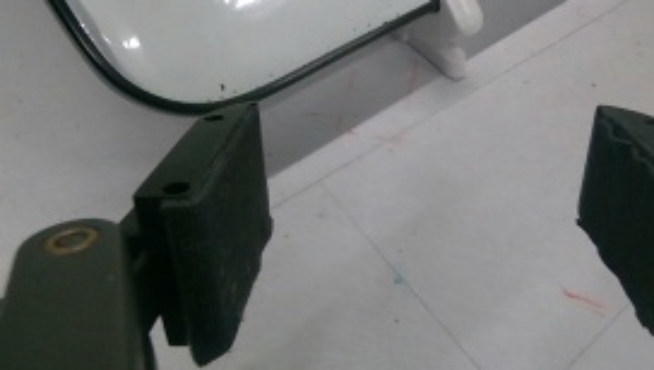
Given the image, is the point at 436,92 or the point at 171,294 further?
the point at 436,92

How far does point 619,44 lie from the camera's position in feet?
0.707

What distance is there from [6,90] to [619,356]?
216mm

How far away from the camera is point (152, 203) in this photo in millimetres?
82

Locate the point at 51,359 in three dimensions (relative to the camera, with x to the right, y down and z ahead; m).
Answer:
(-0.030, 0.019, 0.062)

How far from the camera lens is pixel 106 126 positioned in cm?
18.5

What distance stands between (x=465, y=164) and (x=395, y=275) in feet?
0.163

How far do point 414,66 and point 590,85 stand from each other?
0.238 ft

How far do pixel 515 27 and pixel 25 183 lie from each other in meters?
0.192

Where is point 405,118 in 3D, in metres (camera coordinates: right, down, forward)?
(0.029, -0.024, 0.189)

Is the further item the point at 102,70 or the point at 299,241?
the point at 299,241

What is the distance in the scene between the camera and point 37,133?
7.20 inches

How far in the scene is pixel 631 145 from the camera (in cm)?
8.7

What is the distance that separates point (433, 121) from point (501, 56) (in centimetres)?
4.9

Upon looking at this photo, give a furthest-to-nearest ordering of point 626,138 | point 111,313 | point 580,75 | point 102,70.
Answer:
point 580,75, point 102,70, point 626,138, point 111,313

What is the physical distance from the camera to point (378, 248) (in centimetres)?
16.0

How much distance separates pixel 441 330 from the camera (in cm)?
14.6

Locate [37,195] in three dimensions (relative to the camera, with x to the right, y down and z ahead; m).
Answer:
(-0.087, 0.003, 0.170)

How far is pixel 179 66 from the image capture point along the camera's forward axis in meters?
0.146

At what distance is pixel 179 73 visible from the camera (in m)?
0.146

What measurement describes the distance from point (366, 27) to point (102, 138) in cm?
9.4

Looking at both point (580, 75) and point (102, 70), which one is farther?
point (580, 75)

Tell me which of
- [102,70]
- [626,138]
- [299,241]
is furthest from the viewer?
[299,241]
